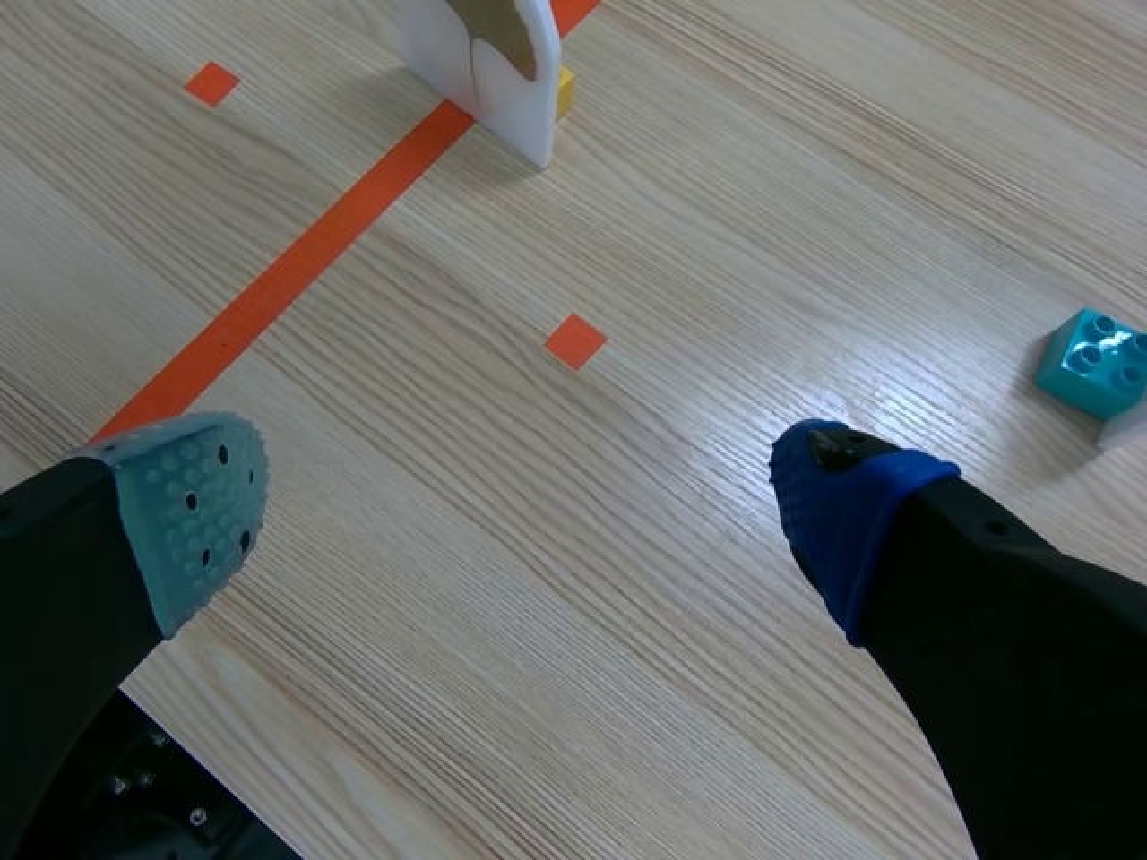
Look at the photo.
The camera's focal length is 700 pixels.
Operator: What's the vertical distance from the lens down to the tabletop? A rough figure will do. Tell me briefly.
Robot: It's 28 centimetres up.
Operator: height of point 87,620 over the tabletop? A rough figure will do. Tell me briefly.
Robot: It's 19 centimetres up.
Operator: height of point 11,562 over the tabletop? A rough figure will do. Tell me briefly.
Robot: It's 20 centimetres up.
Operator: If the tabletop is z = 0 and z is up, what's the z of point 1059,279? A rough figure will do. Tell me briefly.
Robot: Its height is 0 centimetres.
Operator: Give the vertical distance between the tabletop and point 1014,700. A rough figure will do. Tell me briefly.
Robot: It's 20 centimetres up.
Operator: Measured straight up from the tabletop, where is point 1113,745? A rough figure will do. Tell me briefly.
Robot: It's 21 centimetres up.
